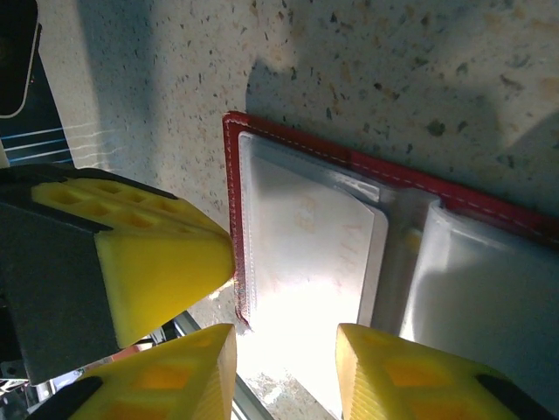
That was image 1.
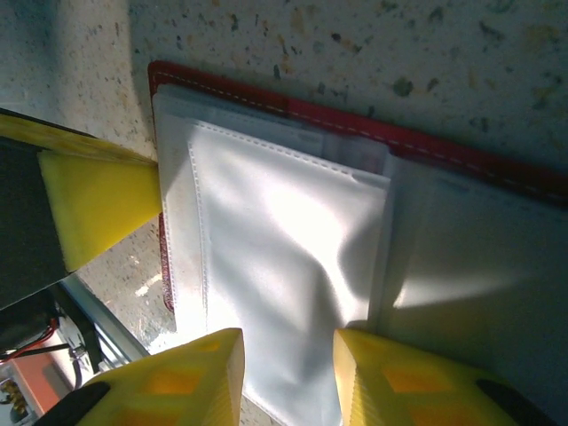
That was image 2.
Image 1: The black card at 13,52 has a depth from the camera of 4.5in.
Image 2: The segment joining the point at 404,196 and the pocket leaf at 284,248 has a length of 1.4in.
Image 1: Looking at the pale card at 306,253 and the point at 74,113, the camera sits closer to the pale card at 306,253.
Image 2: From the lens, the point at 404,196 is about 2.7in away.
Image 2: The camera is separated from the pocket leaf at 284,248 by 3.7in.
